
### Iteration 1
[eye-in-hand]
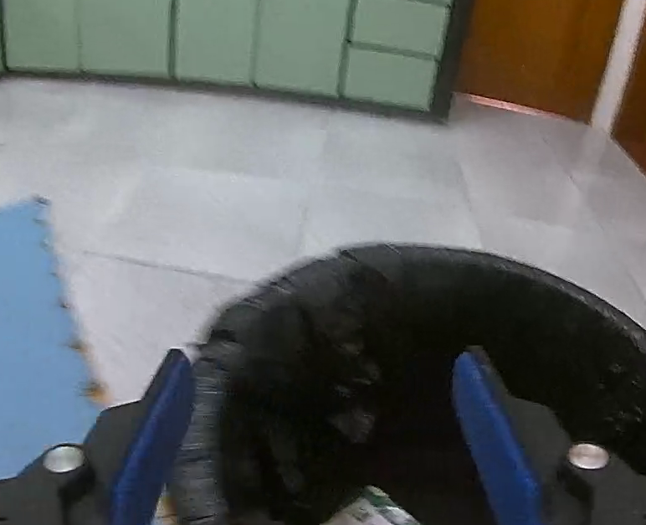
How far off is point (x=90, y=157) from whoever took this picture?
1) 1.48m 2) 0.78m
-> 1
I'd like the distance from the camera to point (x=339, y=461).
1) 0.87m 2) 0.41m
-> 2
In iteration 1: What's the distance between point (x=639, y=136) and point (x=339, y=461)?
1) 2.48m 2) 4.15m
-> 1
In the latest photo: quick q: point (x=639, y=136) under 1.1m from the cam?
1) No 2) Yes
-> 1

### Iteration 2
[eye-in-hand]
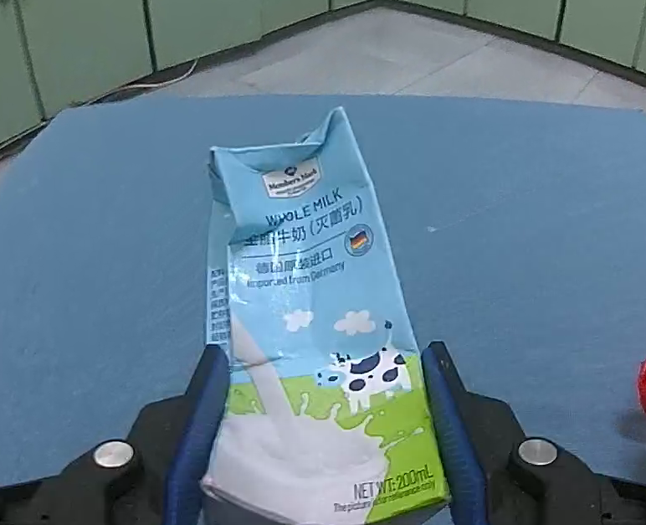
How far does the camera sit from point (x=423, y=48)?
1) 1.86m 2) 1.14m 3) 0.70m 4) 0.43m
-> 1
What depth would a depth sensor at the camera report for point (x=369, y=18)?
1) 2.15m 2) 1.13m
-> 1
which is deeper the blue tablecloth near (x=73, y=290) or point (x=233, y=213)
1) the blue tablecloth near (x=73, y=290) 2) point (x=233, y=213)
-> 1

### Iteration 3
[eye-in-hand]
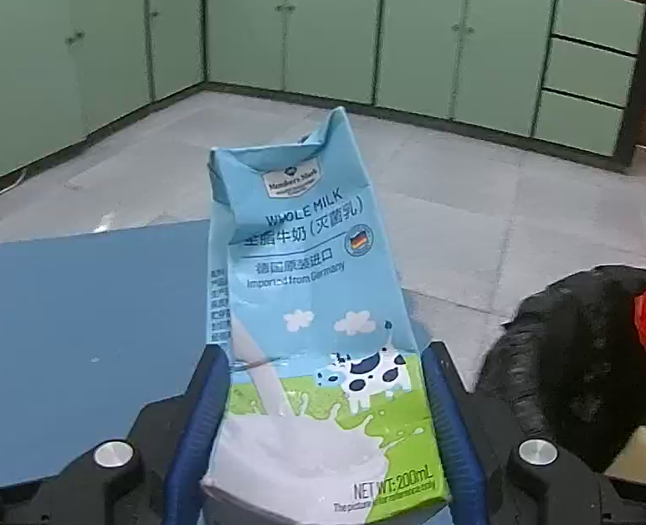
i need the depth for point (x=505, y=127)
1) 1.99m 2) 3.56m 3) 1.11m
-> 1
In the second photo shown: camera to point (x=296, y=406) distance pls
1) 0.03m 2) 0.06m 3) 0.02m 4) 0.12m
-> 4
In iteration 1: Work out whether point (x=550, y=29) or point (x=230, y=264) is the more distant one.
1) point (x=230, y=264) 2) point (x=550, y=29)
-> 2
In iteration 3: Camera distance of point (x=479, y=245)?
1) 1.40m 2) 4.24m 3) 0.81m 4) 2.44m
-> 1
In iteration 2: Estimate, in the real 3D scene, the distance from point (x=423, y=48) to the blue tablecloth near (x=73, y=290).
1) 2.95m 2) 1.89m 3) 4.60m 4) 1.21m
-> 2
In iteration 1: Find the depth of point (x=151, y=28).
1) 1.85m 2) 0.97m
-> 1
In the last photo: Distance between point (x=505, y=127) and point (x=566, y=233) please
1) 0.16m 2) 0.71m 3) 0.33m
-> 2
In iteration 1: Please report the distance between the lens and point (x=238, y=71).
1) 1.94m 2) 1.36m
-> 1
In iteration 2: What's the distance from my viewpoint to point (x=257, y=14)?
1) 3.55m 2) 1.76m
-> 2
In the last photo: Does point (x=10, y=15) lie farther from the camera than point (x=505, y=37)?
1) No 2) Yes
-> 1
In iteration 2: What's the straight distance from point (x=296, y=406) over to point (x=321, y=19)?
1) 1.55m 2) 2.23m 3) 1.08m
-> 2
